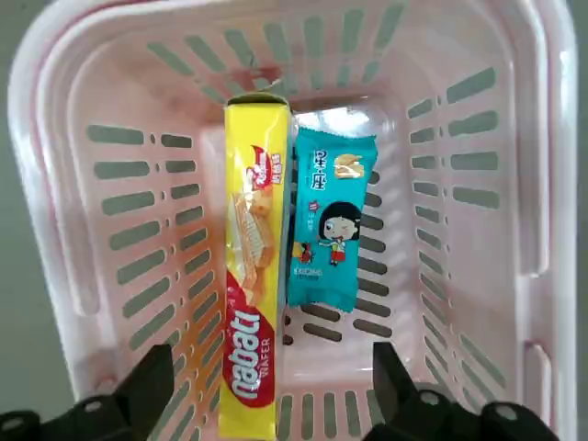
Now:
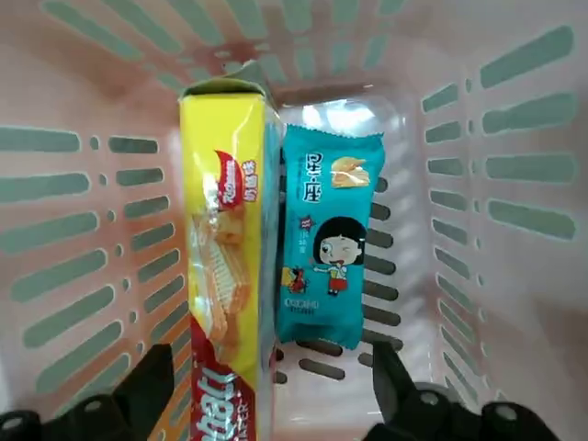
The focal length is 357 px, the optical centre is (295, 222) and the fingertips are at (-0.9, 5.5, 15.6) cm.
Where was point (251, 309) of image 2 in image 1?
[274, 265]
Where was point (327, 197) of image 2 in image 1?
[331, 185]
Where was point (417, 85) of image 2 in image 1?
[404, 98]
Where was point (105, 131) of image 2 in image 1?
[159, 129]
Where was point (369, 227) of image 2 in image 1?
[364, 212]
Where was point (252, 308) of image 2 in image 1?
[275, 264]
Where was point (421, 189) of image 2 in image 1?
[406, 181]
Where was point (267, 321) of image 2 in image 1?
[283, 281]
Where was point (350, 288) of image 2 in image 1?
[347, 260]
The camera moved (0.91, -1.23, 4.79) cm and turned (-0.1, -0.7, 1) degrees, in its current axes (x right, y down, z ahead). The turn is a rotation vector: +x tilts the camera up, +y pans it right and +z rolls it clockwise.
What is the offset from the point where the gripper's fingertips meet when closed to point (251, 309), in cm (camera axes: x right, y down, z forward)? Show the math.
In image 1: (274, 265)
Lens distortion: small
Without the rotation = (274, 265) rotated by (0.1, 0.7, -1) degrees = (279, 265)
Parallax in y = 265 - 309 = -44 px
Pixels from centre = 265 - 222 = 43 px
Depth = (focal length × move down - pixels from centre × move ahead) / parallax = (357 × (-1.23) - 43 × 4.79) / (-44) = (-439.11 - 205.97) / (-44) = -645.08 / (-44) = 14.7 cm
Right of the camera = (x - centre x) × depth / focal length = (251 - 295) × 14.7 / 357 = -1.8 cm
Down from the camera = (y - centre y) × depth / focal length = (309 - 222) × 14.7 / 357 = 3.6 cm
Offset = (right, down, depth) - fingertips = (-1.8, 3.6, 14.7) - (-0.9, 5.5, 15.6) = (-0.9, -1.9, -0.9) cm
Would the fingertips close on that exact spot? no
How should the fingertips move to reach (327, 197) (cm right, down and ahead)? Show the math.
In image 1: (331, 185)
Lens distortion: small
Without the rotation = (331, 185) rotated by (0.1, 0.7, -1) degrees = (335, 184)
Parallax in y = 184 - 197 = -13 px
Pixels from centre = 184 - 222 = -38 px
Depth = (focal length × move down - pixels from centre × move ahead) / parallax = (357 × (-1.23) - (-38) × 4.79) / (-13) = (-439.11 - (-182.02)) / (-13) = -257.09 / (-13) = 19.8 cm
Right of the camera = (x - centre x) × depth / focal length = (327 - 295) × 19.8 / 357 = 1.8 cm
Down from the camera = (y - centre y) × depth / focal length = (197 - 222) × 19.8 / 357 = -1.4 cm
Offset = (right, down, depth) - fingertips = (1.8, -1.4, 19.8) - (-0.9, 5.5, 15.6) = (2.7, -6.9, 4.2) cm
Would the fingertips close on that exact spot? no
